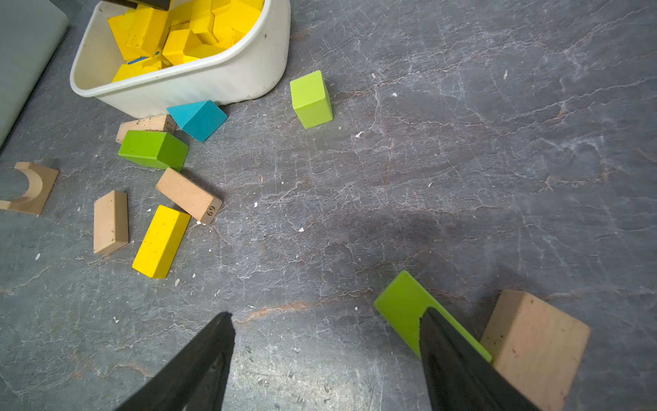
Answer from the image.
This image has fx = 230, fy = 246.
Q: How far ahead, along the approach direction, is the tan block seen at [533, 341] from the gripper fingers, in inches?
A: The tan block seen at [533, 341]: 0.5 in.
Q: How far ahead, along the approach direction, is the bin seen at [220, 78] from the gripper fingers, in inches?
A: The bin seen at [220, 78]: 6.9 in.
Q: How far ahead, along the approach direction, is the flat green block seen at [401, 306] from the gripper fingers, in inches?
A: The flat green block seen at [401, 306]: 1.3 in.
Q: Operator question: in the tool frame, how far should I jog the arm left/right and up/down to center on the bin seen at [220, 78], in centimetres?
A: Move 9.8 cm left and 8.6 cm up.
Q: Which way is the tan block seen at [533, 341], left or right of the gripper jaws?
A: Easy: right.
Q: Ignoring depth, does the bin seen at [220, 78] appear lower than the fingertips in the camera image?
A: No.
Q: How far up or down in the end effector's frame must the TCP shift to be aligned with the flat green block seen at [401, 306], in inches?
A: Shift 1.1 in down.
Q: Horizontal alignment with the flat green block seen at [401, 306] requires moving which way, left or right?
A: Right, I think.
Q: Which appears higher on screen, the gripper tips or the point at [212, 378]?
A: In the image, the gripper tips appear higher than the point at [212, 378].
